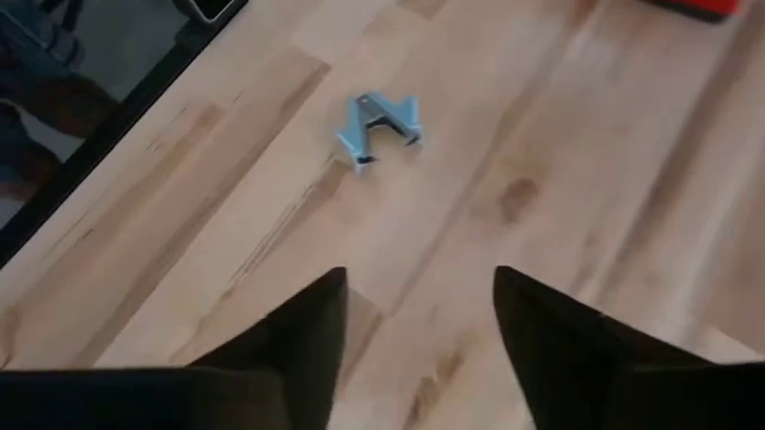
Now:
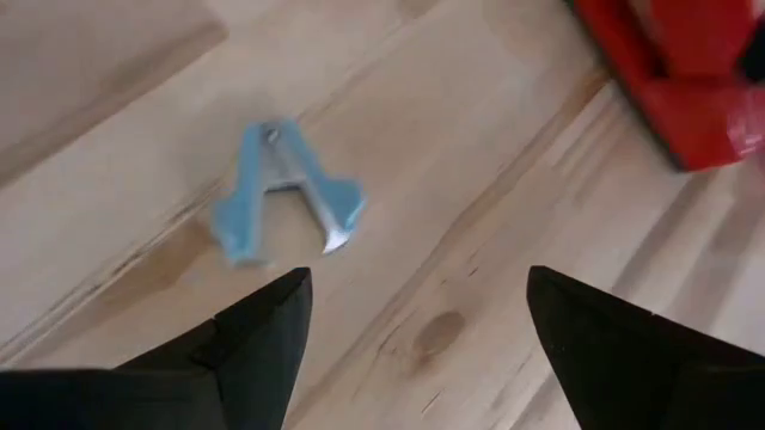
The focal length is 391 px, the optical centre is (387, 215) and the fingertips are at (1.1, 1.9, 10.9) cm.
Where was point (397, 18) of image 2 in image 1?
[422, 19]
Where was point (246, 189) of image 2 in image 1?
[353, 125]
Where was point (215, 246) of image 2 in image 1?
[350, 170]
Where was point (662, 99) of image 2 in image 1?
out of view
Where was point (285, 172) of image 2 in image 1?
[374, 114]
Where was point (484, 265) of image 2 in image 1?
[538, 144]
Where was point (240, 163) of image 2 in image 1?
[348, 116]
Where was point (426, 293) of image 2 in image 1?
[495, 170]
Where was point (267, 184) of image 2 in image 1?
[365, 121]
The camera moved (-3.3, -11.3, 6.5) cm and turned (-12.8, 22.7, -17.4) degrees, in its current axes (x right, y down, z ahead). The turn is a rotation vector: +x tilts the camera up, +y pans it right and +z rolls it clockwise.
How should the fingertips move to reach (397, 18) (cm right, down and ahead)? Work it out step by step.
In image 1: (422, 19)
Lens distortion: small
With the camera's turn undone = (422, 19) rotated by (12.8, -22.7, 17.4) degrees = (342, -111)
Disparity in y = -111 - 18 = -129 px
Pixels from centre = -111 - 215 = -326 px
Depth = (focal length · move down - pixels from centre · move ahead) / disparity = (391 · (-11.3) - (-326) · 6.5) / (-129) = (-4418.3 - (-2119)) / (-129) = -2299.3 / (-129) = 17.8 cm
Right of the camera = (x - centre x) · depth / focal length = (397 - 387) · 17.8 / 391 = 0.5 cm
Down from the camera = (y - centre y) · depth / focal length = (18 - 215) · 17.8 / 391 = -9.0 cm
From the fingertips = (right, down, depth) - fingertips = (0.5, -9.0, 17.8) - (1.1, 1.9, 10.9) = (-0.6, -10.9, 6.9) cm
Is that point where the fingertips would close? no
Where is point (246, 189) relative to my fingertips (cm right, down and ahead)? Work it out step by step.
In image 1: (353, 125)
Lens distortion: small
With the camera's turn undone = (353, 125) rotated by (12.8, -22.7, 17.4) degrees = (225, -24)
Disparity in y = -24 - 189 = -213 px
Pixels from centre = -24 - 215 = -239 px
Depth = (focal length · move down - pixels from centre · move ahead) / disparity = (391 · (-11.3) - (-239) · 6.5) / (-213) = (-4418.3 - (-1553.5)) / (-213) = -2864.8 / (-213) = 13.4 cm
Right of the camera = (x - centre x) · depth / focal length = (246 - 387) · 13.4 / 391 = -4.8 cm
Down from the camera = (y - centre y) · depth / focal length = (189 - 215) · 13.4 / 391 = -0.9 cm
From the fingertips = (right, down, depth) - fingertips = (-4.8, -0.9, 13.4) - (1.1, 1.9, 10.9) = (-5.9, -2.8, 2.5) cm
Is that point where the fingertips would close? no
